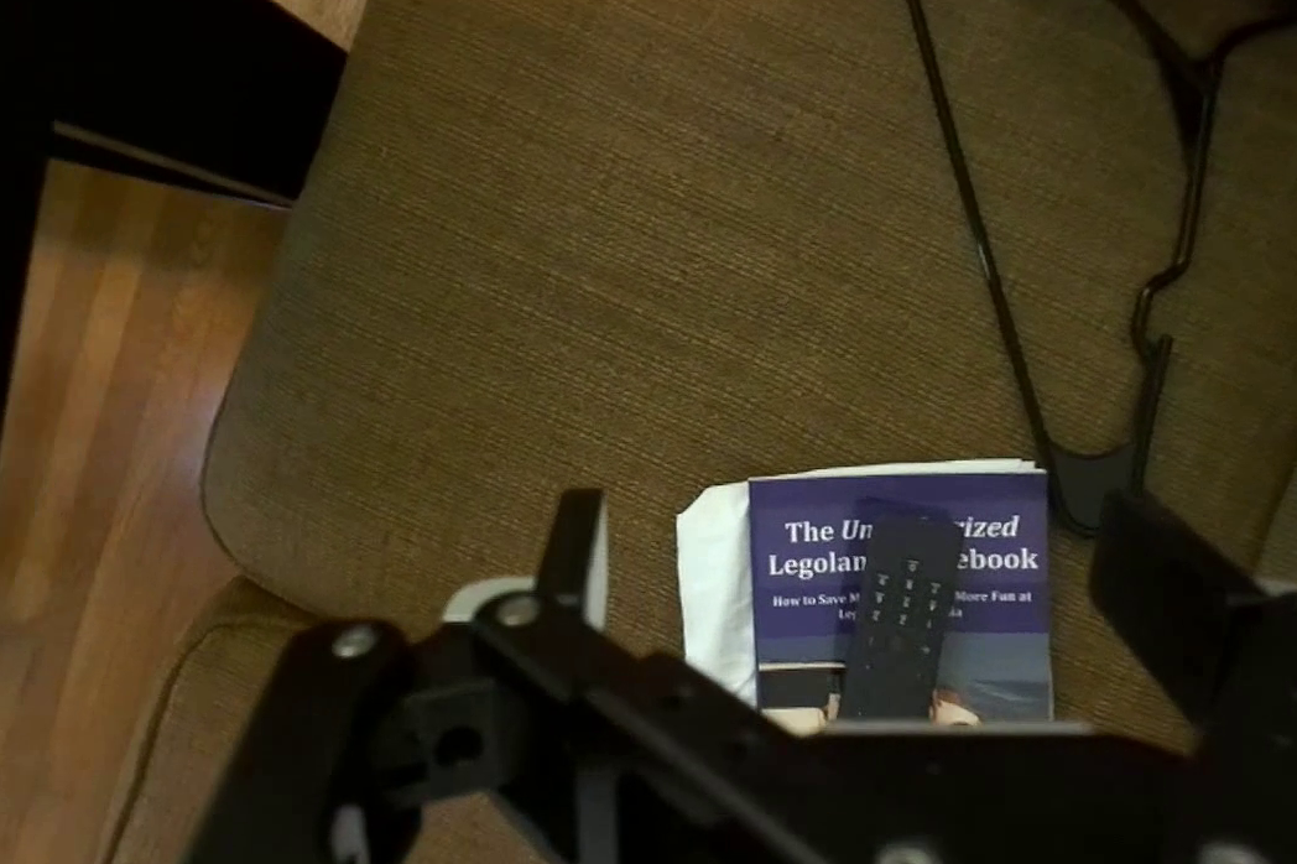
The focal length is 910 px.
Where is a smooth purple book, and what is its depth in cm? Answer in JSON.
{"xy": [810, 588], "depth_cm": 48.6}
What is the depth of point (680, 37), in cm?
49.3
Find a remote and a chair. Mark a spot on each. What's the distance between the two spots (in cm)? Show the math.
Remote: at (902, 625), depth: about 46.2 cm
Chair: at (618, 293), depth: about 50.3 cm
Difference across the image: about 22.9 cm
Depth difference = 50.3 - 46.2 = 4.1 cm
Total distance = sqrt(difference across the image^2 + depth difference^2) = sqrt(22.9^2 + 4.1^2) = 23.3 cm
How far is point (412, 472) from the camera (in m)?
0.53
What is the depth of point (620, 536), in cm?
51.8
